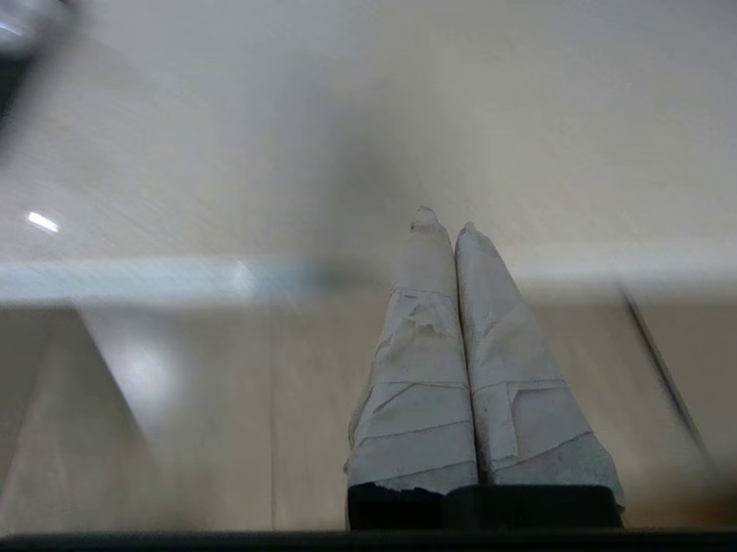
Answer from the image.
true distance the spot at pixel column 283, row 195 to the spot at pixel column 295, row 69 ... 17 centimetres
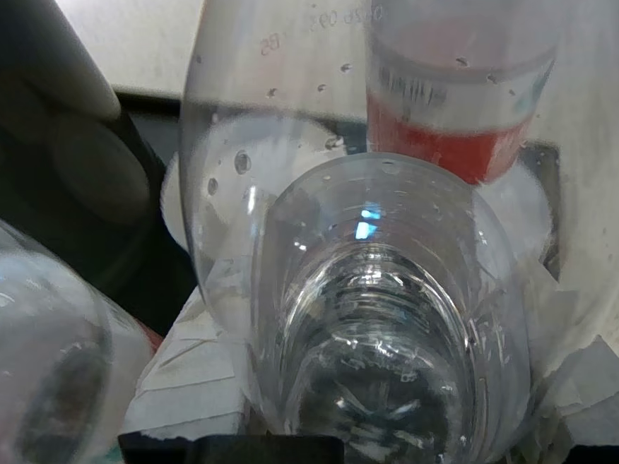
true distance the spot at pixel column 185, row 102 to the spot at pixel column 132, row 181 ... 9 centimetres
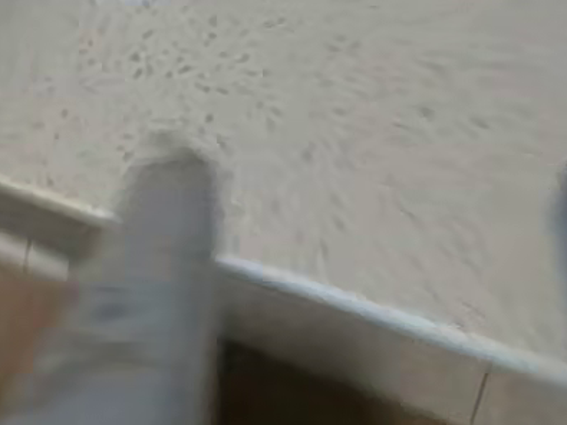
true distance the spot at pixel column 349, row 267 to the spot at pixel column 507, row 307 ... 5 centimetres
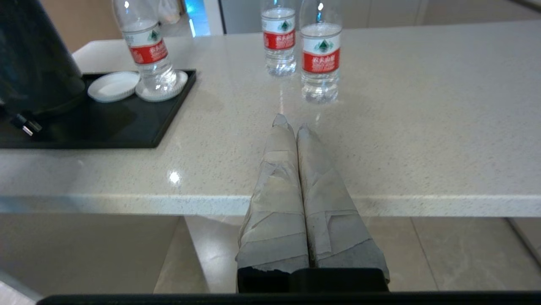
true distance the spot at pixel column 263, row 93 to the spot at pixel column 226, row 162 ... 19 centimetres
